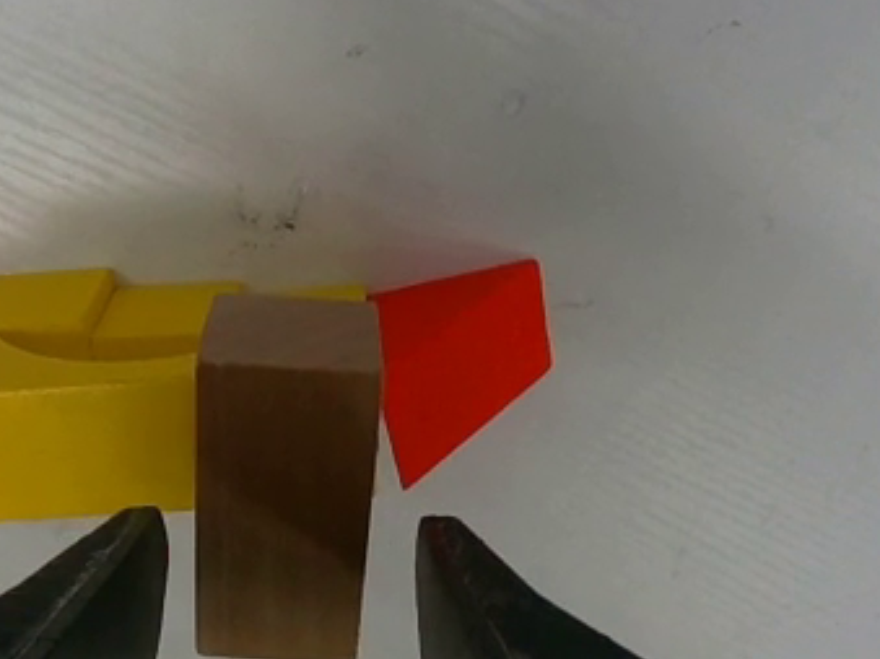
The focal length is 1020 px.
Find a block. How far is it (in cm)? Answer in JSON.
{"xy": [289, 367], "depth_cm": 13.0}
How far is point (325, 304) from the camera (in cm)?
15.0
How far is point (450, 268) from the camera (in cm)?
19.9
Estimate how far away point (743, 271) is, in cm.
19.9
